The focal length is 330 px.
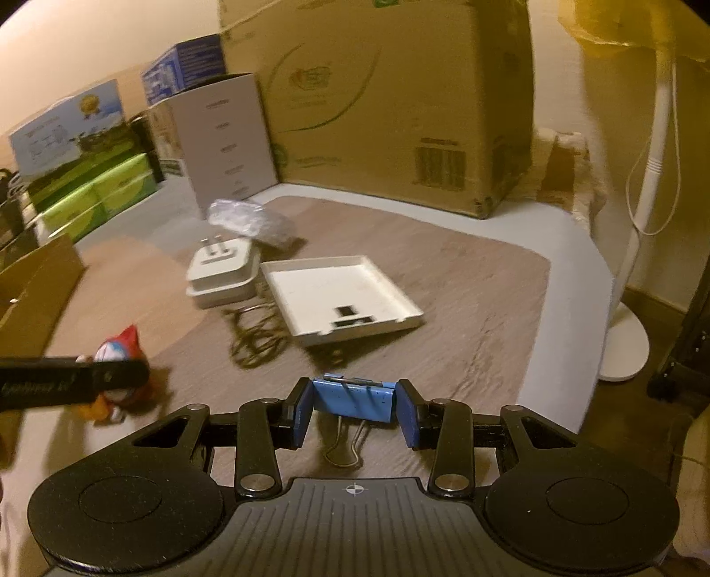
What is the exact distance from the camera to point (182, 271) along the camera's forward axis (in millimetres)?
312

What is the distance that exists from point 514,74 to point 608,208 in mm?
630

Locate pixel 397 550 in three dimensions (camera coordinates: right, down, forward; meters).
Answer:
(0.007, 0.038, 0.041)

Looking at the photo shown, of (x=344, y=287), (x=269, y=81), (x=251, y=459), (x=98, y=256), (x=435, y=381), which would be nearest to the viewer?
(x=251, y=459)

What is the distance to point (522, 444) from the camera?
0.218ft

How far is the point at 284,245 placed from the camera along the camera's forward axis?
0.299 m

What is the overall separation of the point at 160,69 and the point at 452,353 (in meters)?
0.648

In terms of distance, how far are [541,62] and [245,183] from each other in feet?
2.506

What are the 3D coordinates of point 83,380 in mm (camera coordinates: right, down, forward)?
(-149, 41, 134)

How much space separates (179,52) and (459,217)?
1.633 feet

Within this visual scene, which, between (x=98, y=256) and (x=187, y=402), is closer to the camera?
(x=187, y=402)

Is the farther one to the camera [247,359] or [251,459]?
[247,359]

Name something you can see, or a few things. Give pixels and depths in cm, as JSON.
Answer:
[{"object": "blue clip", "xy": [353, 400], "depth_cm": 13.0}, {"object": "plug", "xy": [222, 273], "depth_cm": 24.9}, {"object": "tray", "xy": [342, 295], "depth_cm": 23.2}, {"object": "foil pack", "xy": [251, 222], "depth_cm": 27.4}]

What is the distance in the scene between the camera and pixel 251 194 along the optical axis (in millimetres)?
446

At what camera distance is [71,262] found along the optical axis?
13.27 inches

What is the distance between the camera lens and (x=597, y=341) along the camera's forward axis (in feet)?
0.752

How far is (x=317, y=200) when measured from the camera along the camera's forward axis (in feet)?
1.289

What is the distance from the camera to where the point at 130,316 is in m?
0.266
